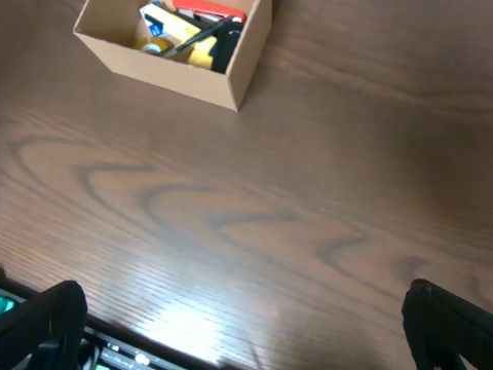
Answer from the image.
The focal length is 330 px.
which vertical way in the frame should the gripper move to stay clear of the box at (111, 26)?
Down.
From the camera's view, does the yellow highlighter at (177, 27) sit left or right of the gripper?
Left.
Name the horizontal side of the gripper, as seen in the picture, where the box at (111, 26) is.
Left.
Gripper should back off from the yellow highlighter at (177, 27). Down or up in the image?
Down.
If the gripper moves 20 cm forward, will its fingertips overshoot the box at (111, 26)? Reply YES or NO.
NO.
